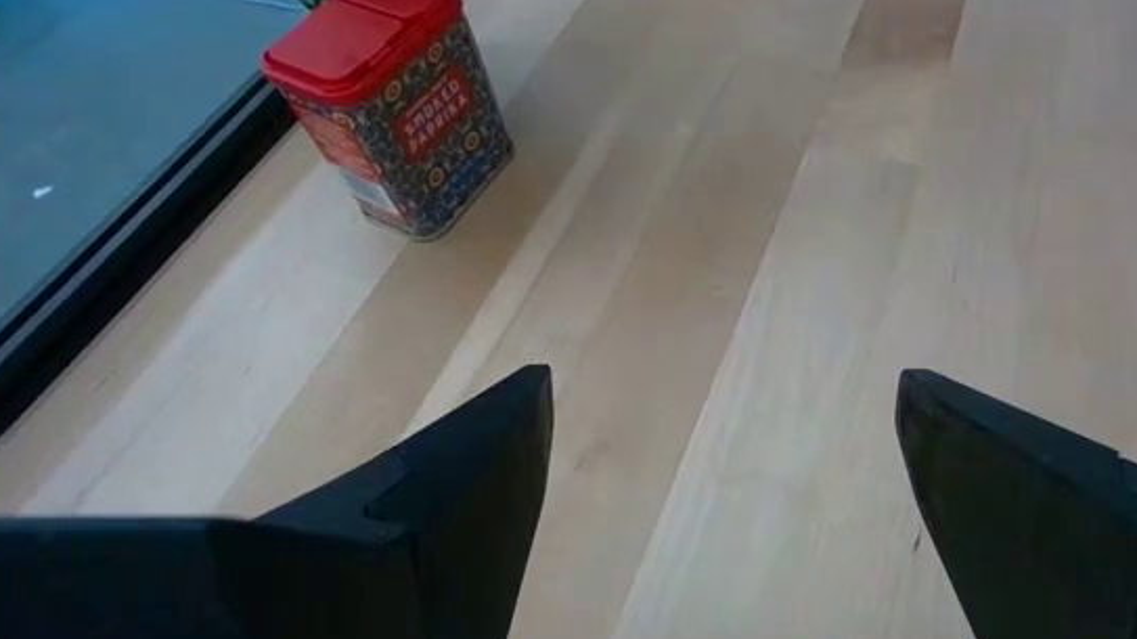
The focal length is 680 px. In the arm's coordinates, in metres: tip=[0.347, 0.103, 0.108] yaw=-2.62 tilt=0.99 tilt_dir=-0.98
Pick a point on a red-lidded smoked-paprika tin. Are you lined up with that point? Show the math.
Red-lidded smoked-paprika tin: pixel (377, 74)
Where the gripper would land if it went straight down: (722, 573)
Error right in the image ≈ -0.105 m
Error up in the image ≈ 0.139 m
Image right, in the arm's axes = (cos(yaw), sin(yaw)) = (cos(-2.62), sin(-2.62)) = (-0.867, -0.498)
Image up, in the arm's axes = (-sin(yaw), cos(yaw)) = (0.498, -0.867)
Move = error right × image right + error up × image up = -0.105 × (-0.867, -0.498) + 0.139 × (0.498, -0.867) = (0.160, -0.068) m
Goal = tip + move = (0.347, 0.103) + (0.160, -0.068) = (0.507, 0.035) m
Length of the move = √(0.160² + (-0.068)²) = 0.174 m
Lined up (within 0.02 m)? 0.174 ≥ 0.02, so no
